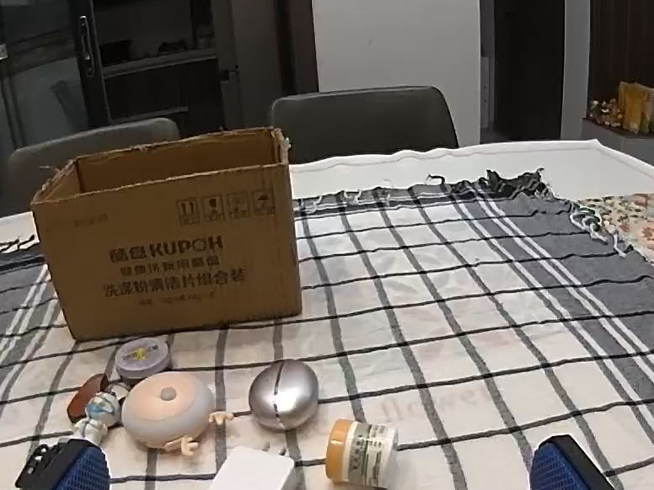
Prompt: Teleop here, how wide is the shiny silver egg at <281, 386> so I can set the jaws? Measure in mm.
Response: 51

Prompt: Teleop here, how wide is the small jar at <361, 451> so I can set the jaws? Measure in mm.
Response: 41

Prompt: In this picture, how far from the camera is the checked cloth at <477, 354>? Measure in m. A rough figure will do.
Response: 0.42

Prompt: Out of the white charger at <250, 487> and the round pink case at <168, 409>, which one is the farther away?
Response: round pink case

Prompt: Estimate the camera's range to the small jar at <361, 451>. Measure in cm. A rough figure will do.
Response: 30

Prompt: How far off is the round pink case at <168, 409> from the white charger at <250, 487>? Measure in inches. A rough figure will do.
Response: 4

